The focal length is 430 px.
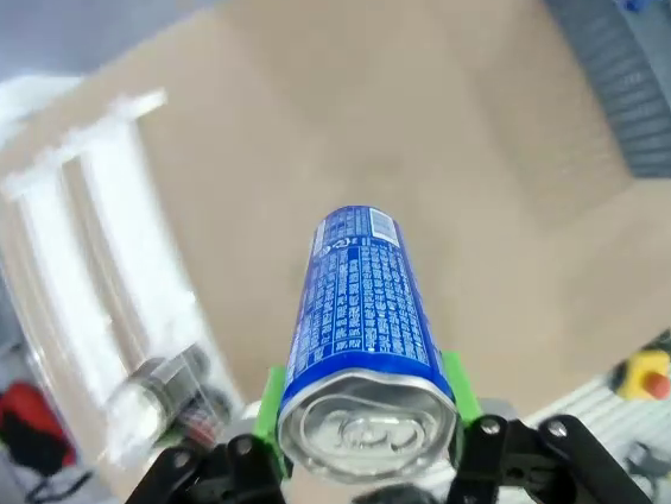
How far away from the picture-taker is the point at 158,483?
8.8 centimetres

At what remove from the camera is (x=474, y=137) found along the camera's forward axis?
0.424 m

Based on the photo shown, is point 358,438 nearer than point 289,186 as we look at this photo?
Yes

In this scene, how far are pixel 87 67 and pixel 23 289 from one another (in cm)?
111.9

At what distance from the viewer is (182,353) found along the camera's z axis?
17.17 inches

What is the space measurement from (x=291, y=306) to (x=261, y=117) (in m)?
0.200

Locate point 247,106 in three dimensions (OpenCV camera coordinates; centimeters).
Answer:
(-9.3, -15.3, 43.0)

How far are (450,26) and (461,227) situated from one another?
223mm

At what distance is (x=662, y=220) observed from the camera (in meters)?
0.420

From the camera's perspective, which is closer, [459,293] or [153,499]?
[153,499]

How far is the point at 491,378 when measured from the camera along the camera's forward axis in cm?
44.1

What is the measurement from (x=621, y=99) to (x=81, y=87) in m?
0.617

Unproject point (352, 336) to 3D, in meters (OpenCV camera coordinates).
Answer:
(0.005, 0.024, 0.118)

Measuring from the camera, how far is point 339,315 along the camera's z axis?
12.9 cm

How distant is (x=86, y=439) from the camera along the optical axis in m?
0.466

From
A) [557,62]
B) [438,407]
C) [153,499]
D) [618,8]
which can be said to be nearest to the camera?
[153,499]

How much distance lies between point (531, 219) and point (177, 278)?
1.263 feet

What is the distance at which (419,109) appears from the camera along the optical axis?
42.4cm

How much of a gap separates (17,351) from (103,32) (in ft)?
4.195

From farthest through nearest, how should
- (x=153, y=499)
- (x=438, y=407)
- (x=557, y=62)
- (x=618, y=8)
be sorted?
(x=557, y=62) → (x=618, y=8) → (x=438, y=407) → (x=153, y=499)

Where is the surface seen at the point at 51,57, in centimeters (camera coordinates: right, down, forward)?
(-104.7, -71.2, 122.2)

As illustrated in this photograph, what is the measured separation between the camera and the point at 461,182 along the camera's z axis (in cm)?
42.8

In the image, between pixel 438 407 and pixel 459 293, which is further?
pixel 459 293
